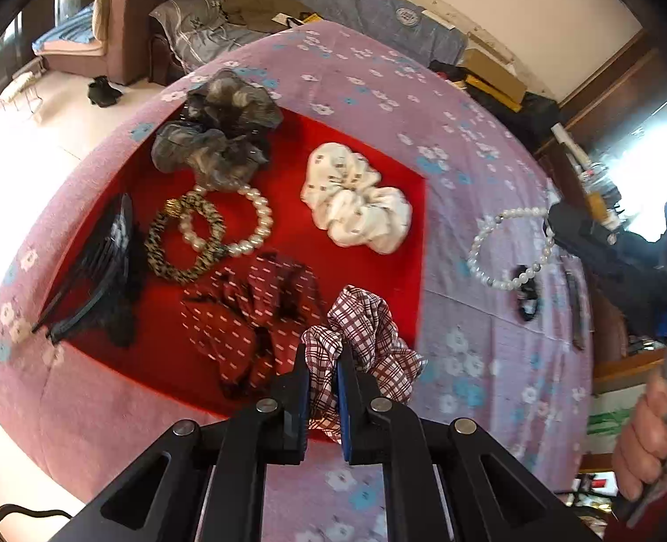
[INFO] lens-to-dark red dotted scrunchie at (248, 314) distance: 14.0 cm
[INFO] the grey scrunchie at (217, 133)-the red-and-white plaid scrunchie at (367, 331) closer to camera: The red-and-white plaid scrunchie
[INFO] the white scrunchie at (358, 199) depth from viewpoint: 20.5 cm
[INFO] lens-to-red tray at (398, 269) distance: 22.5 cm
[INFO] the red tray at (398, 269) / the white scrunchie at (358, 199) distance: 6.8 cm
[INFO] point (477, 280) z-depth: 27.7 cm
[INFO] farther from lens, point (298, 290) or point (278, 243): Point (278, 243)
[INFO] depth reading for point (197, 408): 11.2 cm
